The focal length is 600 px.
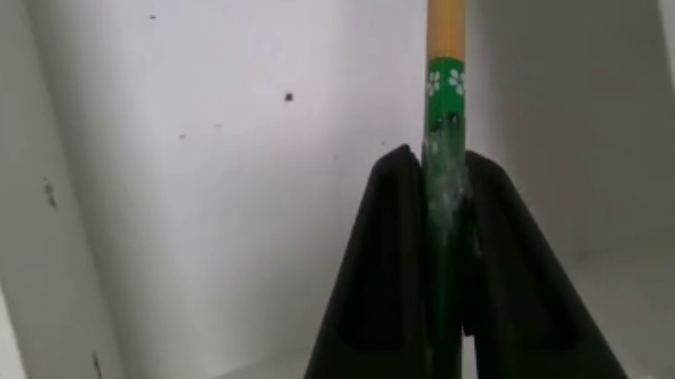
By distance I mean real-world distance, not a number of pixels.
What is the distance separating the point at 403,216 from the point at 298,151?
180 millimetres

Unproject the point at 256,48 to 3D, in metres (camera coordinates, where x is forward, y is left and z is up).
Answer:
(0.274, 0.036, 0.064)

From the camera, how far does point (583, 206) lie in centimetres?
31.7

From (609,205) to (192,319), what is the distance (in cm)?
22.6

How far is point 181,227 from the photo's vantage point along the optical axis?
278 millimetres

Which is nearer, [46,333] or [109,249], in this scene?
[46,333]

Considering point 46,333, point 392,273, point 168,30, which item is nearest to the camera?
point 392,273

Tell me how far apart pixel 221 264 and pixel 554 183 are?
177mm

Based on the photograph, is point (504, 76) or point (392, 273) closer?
point (392, 273)

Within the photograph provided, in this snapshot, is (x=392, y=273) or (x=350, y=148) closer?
(x=392, y=273)

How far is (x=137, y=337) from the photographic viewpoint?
0.280 meters

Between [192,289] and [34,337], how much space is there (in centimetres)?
12.5

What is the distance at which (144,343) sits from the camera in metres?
0.281

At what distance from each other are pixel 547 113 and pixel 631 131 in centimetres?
5.3

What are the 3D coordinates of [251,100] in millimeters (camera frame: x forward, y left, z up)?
(275, 39, 40)

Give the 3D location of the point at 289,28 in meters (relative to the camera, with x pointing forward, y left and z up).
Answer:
(0.275, 0.022, 0.074)

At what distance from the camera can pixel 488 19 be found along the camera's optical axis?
0.297 metres

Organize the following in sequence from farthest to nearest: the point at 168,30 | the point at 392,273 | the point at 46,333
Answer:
the point at 168,30, the point at 46,333, the point at 392,273

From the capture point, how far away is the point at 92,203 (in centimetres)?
27.1

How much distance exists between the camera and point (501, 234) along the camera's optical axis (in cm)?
10.2

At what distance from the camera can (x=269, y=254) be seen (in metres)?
0.284

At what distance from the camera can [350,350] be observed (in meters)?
0.083

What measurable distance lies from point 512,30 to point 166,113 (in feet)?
0.572
